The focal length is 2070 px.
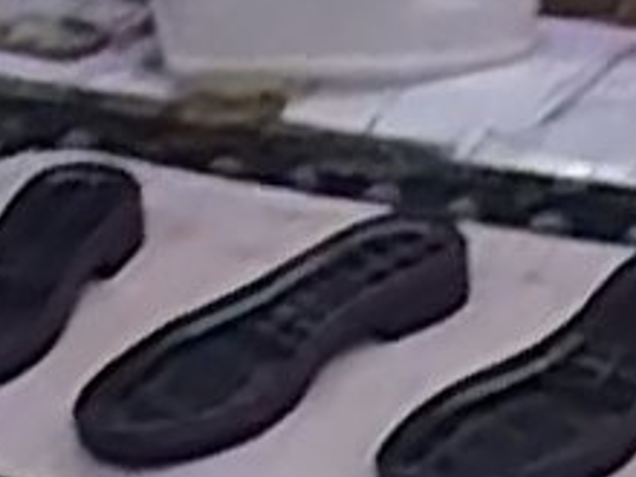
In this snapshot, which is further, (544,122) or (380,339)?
(544,122)

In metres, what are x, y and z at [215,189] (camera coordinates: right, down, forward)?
(-0.062, -0.030, 1.271)

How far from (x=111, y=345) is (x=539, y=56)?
435 millimetres

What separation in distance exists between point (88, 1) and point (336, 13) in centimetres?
19.0

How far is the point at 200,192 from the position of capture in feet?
4.15

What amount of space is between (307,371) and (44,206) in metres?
0.27

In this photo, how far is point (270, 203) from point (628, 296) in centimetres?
26.2

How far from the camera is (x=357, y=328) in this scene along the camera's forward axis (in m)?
1.11

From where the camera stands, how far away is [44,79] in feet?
4.98

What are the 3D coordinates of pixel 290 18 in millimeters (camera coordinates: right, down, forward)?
(-19, -155, 1463)

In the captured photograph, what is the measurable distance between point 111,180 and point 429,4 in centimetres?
32.7

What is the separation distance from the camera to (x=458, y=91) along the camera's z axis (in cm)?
141.5

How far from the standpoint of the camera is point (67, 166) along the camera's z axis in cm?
130.9

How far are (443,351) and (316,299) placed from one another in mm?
75

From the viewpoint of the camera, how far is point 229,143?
1.40m

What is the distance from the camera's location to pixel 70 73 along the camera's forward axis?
4.949 ft

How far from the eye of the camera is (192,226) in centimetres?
124.1

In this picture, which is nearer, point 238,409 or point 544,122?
point 238,409

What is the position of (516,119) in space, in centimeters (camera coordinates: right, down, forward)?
(12.9, -7.7, 134.0)

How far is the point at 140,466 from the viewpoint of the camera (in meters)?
1.03
